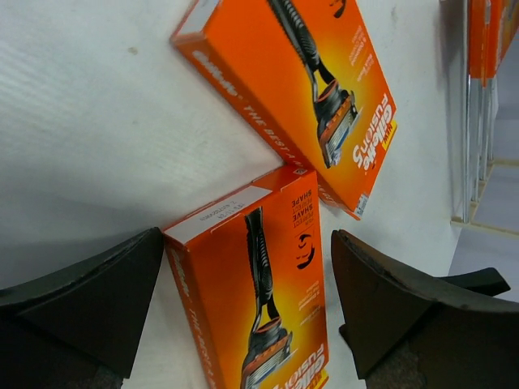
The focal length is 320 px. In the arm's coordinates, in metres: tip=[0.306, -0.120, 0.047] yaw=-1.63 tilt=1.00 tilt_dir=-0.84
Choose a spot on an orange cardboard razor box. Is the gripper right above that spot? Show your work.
Orange cardboard razor box: pixel (294, 64)
Where the gripper would land: (234, 230)
Offset right in the image ≈ 0.038 m
Offset up in the image ≈ 0.079 m
Image right, in the arm's axes = (cos(yaw), sin(yaw)) = (cos(-1.63), sin(-1.63)) = (-0.059, -0.998)
Image up, in the arm's axes = (-sin(yaw), cos(yaw)) = (0.998, -0.059)
Move = offset right × image right + offset up × image up = 0.038 × (-0.059, -0.998) + 0.079 × (0.998, -0.059) = (0.077, -0.043) m
Target = tip + move = (0.306, -0.120) + (0.077, -0.043) = (0.383, -0.163) m
Distance to move = √(0.077² + (-0.043)²) = 0.088 m
Lined up (within 0.02 m)? 0.088 ≥ 0.02, so no
